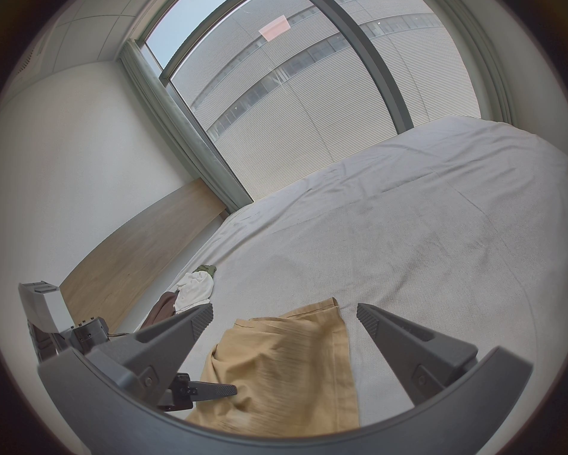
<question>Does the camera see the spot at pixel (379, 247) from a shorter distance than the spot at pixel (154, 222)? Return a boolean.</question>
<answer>True</answer>
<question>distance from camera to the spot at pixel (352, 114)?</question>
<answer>88.7 centimetres</answer>
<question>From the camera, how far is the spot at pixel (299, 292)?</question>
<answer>28.5 centimetres</answer>
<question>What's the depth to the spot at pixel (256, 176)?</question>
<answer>133.5 centimetres</answer>
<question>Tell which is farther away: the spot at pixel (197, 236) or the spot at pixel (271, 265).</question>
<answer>The spot at pixel (197, 236)</answer>
